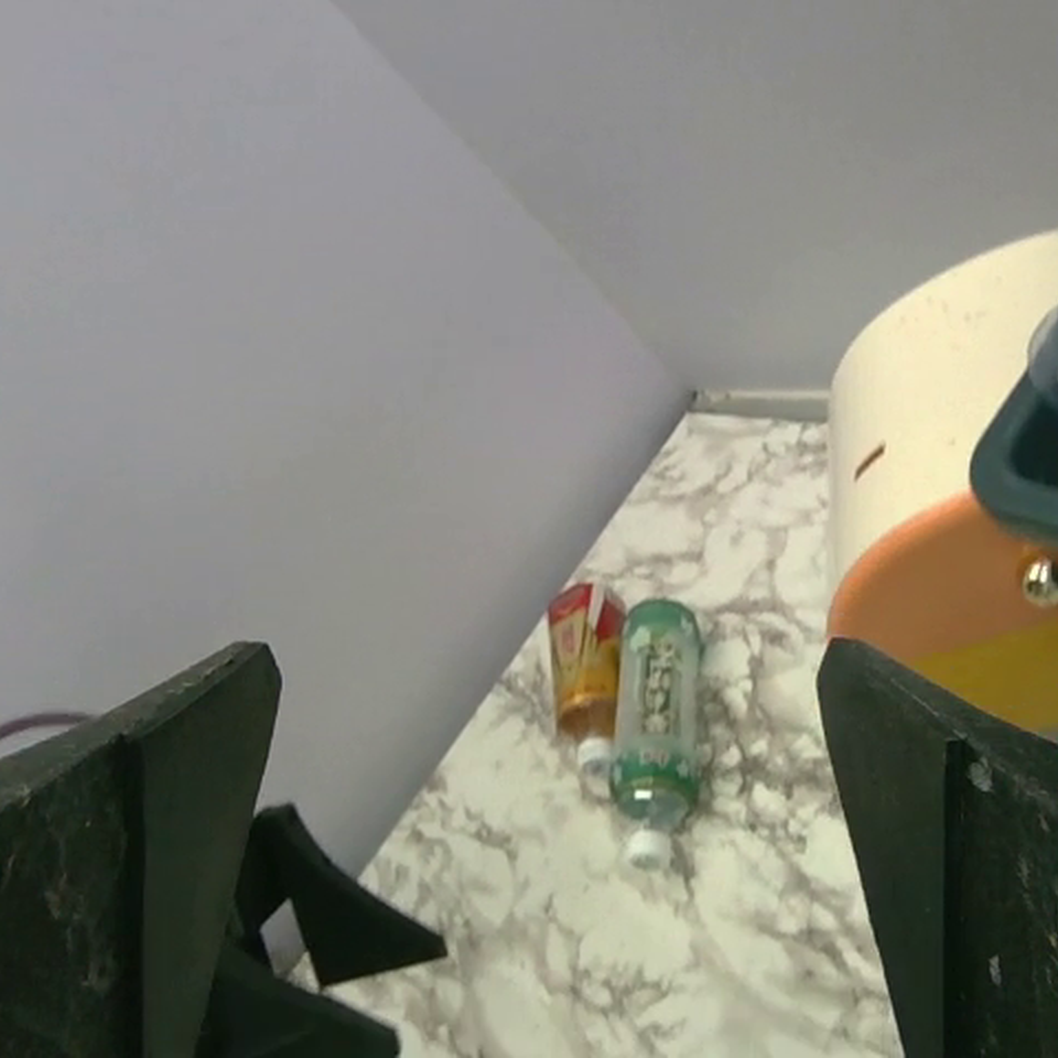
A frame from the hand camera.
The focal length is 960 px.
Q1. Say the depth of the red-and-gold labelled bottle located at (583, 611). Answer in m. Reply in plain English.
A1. The estimated depth of the red-and-gold labelled bottle located at (583, 611) from the camera is 0.843 meters.

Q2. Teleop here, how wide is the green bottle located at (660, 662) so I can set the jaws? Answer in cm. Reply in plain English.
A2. Width-wise, the green bottle located at (660, 662) comes in at 6.1 centimeters.

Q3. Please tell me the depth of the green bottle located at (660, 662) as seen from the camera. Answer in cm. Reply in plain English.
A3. The camera is separated from the green bottle located at (660, 662) by 74.8 centimeters.

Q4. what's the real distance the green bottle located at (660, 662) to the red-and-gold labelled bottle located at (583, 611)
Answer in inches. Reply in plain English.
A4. The straight-line distance between the green bottle located at (660, 662) and the red-and-gold labelled bottle located at (583, 611) is 4.6 inches.

